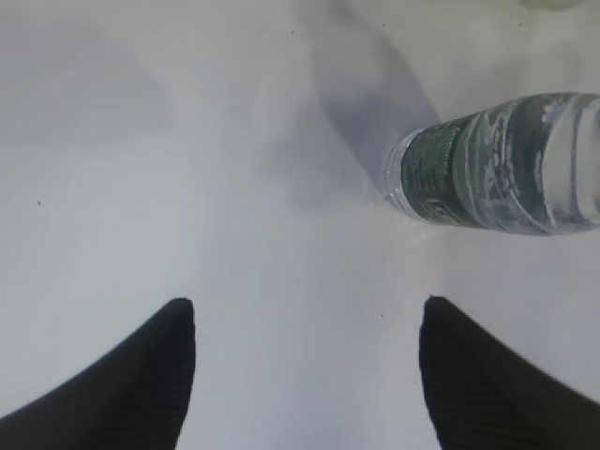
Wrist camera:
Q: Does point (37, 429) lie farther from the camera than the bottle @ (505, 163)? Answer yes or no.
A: no
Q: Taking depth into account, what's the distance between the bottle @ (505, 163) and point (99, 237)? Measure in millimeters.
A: roughly 199 millimeters
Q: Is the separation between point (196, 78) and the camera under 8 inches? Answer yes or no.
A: no
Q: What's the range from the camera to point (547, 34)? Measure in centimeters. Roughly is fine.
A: roughly 30 centimeters
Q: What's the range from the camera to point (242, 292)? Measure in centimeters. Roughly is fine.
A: roughly 26 centimeters
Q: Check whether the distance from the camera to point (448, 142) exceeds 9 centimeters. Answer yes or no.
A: yes
